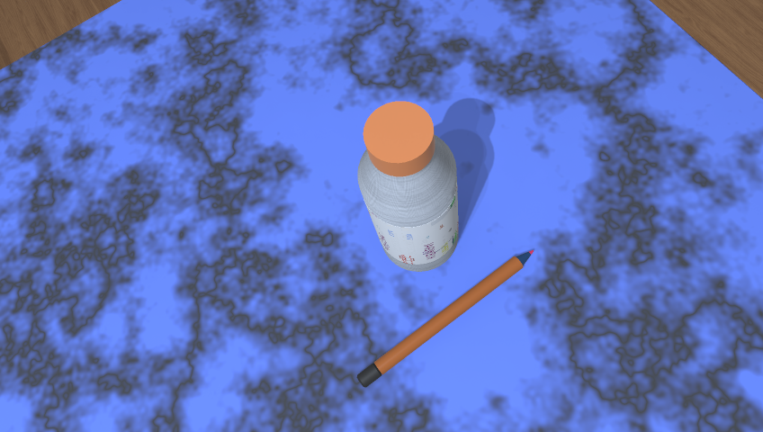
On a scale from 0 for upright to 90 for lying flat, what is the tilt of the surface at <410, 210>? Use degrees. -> 24 degrees
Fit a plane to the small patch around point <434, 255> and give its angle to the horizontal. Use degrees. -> 90 degrees
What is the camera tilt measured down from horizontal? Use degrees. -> 67 degrees
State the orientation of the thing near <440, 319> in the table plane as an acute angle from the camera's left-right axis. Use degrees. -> 36 degrees
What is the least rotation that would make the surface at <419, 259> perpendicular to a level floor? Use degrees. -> 0 degrees
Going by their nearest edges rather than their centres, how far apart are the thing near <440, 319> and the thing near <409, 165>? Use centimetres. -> 2 centimeters
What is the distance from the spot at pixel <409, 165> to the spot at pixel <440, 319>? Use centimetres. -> 12 centimeters
